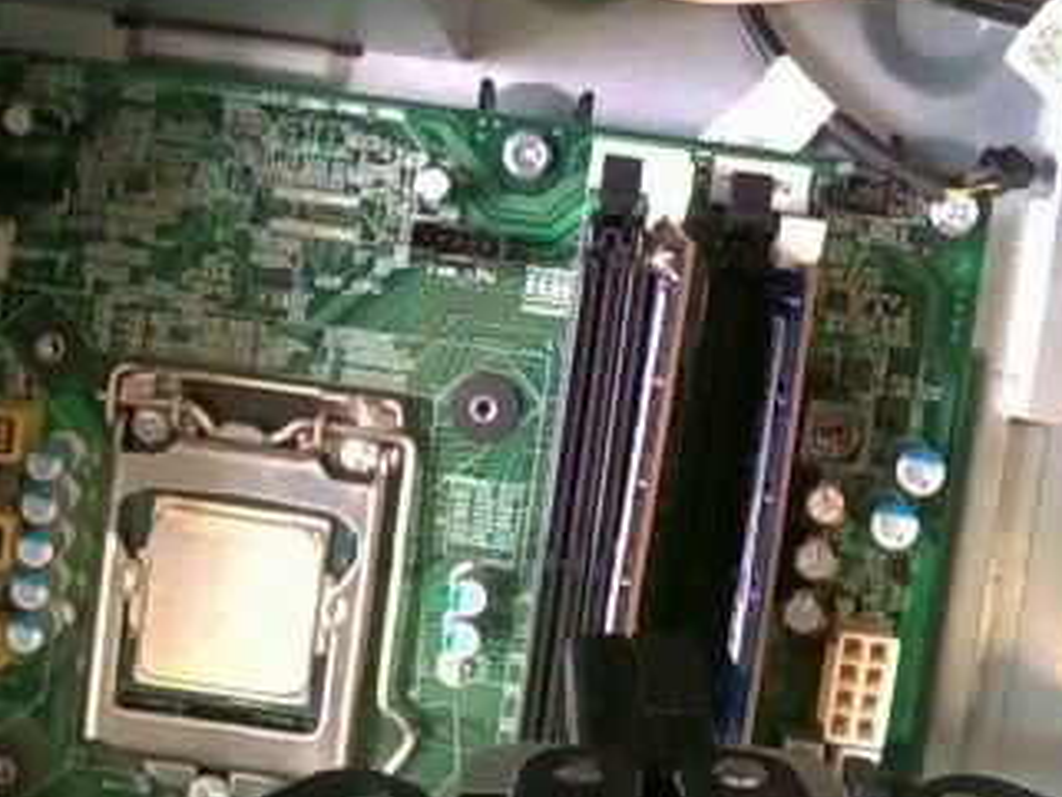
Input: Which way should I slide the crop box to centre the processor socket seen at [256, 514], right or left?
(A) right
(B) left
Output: (B) left
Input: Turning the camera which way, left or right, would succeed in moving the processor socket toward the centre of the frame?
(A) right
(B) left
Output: (B) left
